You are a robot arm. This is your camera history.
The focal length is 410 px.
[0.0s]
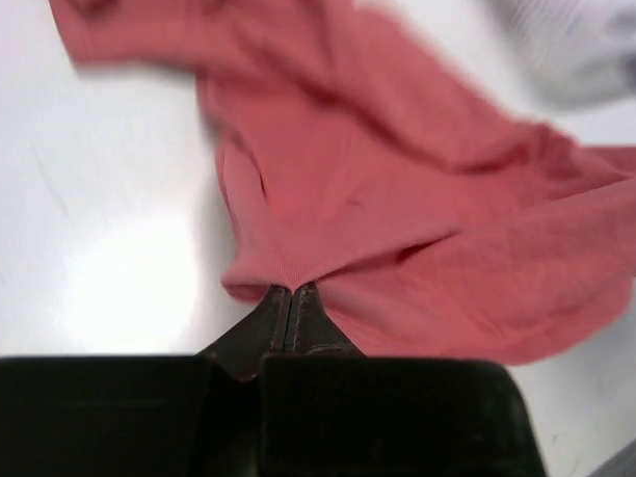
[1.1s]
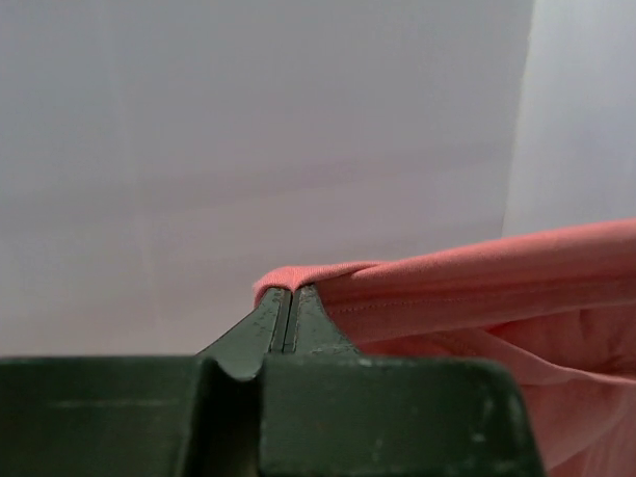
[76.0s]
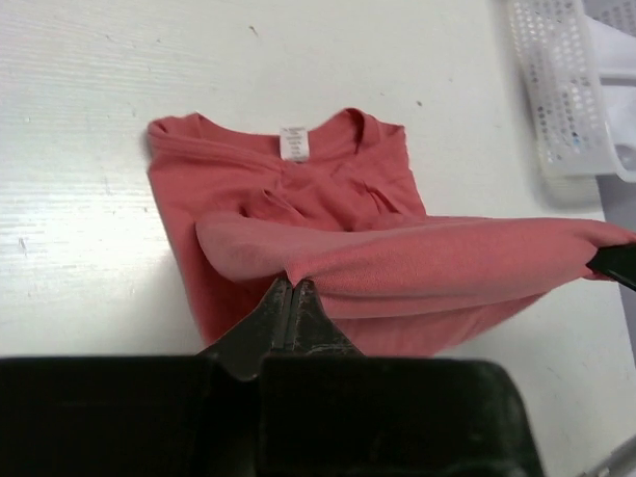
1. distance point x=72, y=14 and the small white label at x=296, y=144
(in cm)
19.2 centimeters.
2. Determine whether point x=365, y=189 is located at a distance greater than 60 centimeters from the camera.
No.
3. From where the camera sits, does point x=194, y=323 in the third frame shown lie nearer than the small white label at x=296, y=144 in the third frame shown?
Yes.
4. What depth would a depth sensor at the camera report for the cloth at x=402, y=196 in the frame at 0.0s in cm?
36.8 centimeters.
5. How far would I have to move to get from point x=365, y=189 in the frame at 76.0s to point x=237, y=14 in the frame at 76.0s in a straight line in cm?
19.7 centimeters.
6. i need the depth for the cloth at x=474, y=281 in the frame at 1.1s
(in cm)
17.0 centimeters.
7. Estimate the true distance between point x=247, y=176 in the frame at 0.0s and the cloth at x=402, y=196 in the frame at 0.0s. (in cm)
13.7 centimeters.
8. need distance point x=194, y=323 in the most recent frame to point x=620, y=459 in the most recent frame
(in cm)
63.6 centimeters.
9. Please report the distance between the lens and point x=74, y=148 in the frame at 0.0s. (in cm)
33.1 centimeters.
